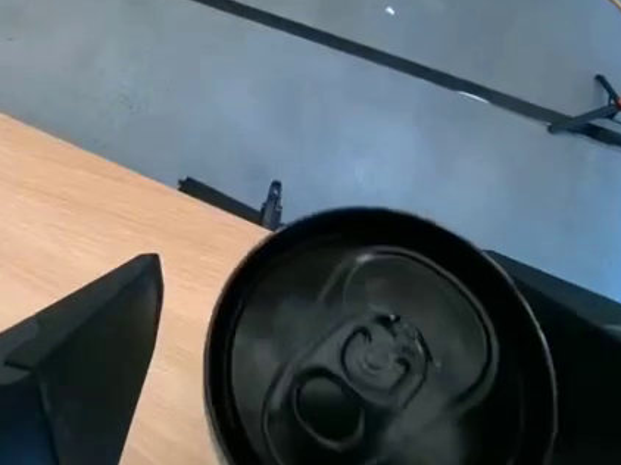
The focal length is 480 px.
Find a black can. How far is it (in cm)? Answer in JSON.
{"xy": [380, 362], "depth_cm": 7.8}
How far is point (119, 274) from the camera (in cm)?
9.5
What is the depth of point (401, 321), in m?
0.08
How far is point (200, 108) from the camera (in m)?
1.54
